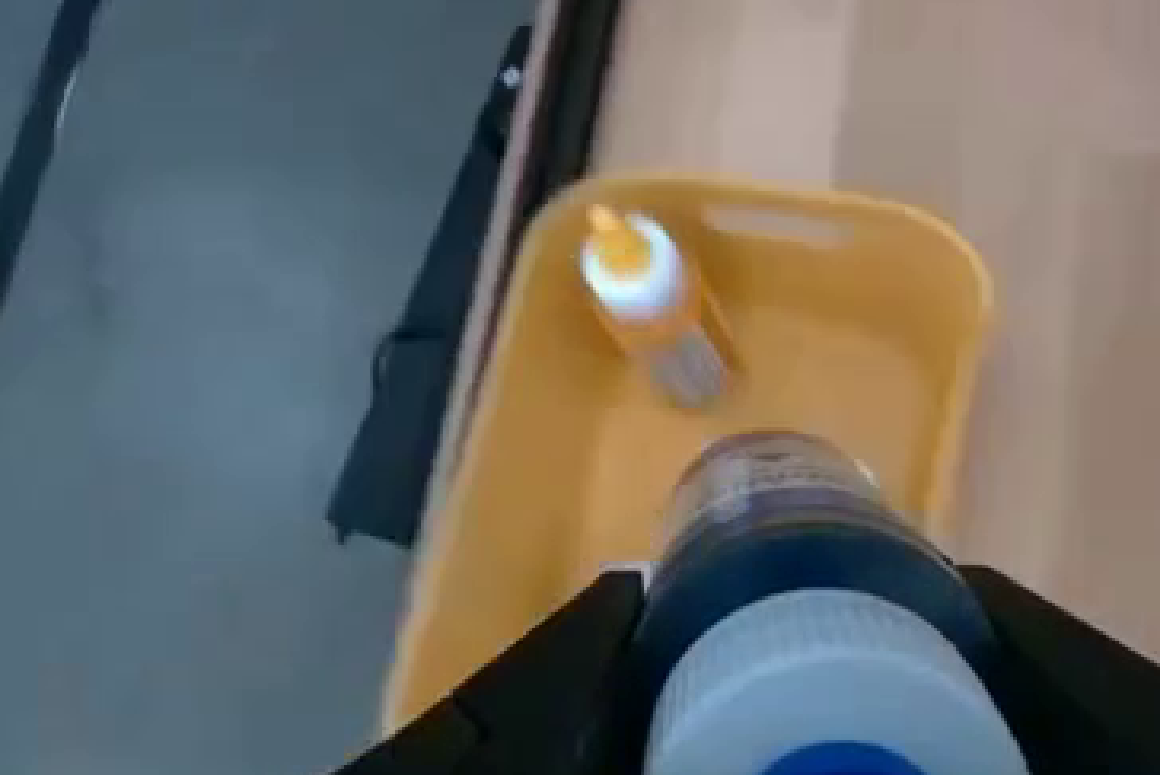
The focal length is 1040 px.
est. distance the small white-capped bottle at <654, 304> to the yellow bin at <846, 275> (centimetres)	8
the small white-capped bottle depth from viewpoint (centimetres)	30
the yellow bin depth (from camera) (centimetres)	34
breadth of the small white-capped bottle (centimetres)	3
